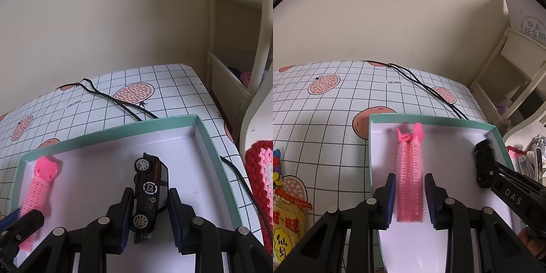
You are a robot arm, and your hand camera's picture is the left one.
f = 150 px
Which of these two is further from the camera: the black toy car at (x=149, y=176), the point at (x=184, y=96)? the point at (x=184, y=96)
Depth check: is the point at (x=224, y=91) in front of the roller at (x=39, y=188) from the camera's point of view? no
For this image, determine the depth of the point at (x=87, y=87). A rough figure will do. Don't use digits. thirty centimetres
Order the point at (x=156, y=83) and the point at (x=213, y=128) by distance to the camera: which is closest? the point at (x=213, y=128)
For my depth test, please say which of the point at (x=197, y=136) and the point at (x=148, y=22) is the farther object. the point at (x=148, y=22)
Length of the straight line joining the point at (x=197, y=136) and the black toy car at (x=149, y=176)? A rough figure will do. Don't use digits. eight centimetres
